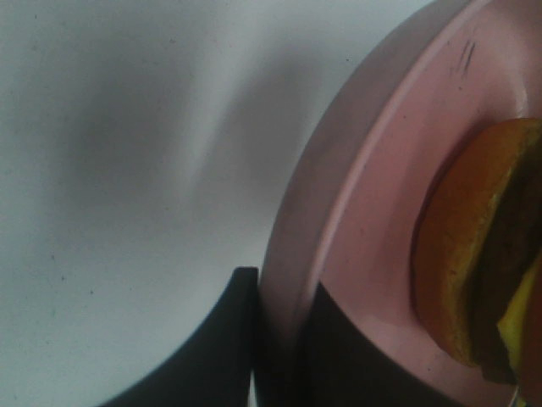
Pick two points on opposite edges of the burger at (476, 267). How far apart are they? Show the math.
Physical size ≈ 8.3 cm
Endpoints: (476, 136), (476, 365)
Size in the image = 365 - 136 = 229 px
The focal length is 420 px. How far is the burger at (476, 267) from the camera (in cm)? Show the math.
Depth = focal length * physical size / size in the image = 420 * 8.3 / 229 = 15.2 cm
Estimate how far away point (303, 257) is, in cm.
8.6
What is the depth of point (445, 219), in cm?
15.4
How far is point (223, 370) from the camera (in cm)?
6.9
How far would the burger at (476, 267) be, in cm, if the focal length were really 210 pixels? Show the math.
Depth = focal length * physical size / size in the image = 210 * 8.3 / 229 = 7.6 cm
